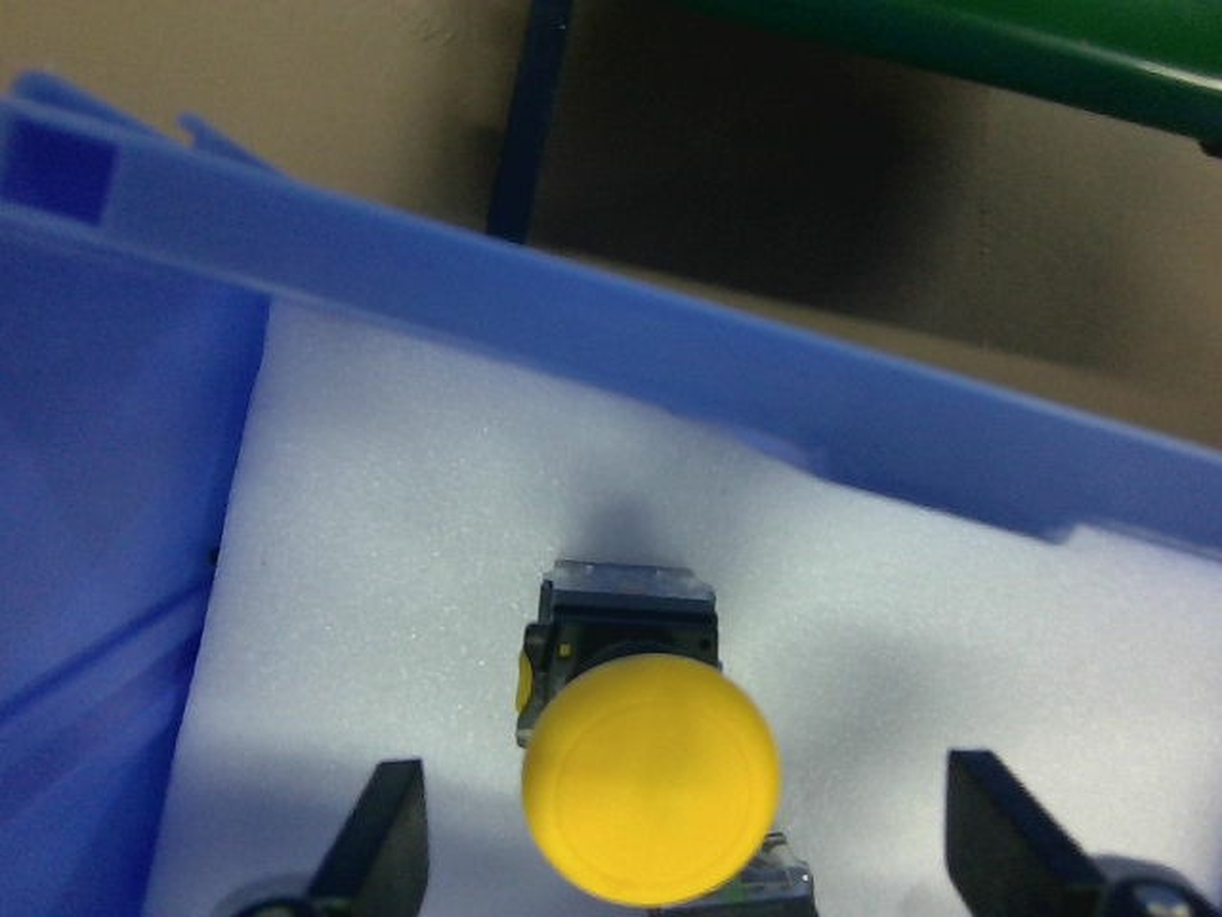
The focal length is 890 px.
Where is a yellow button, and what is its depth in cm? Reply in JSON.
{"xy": [652, 768], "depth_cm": 12.7}
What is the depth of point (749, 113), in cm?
22.4
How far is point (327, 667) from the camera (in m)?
0.205
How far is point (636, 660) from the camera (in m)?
0.130
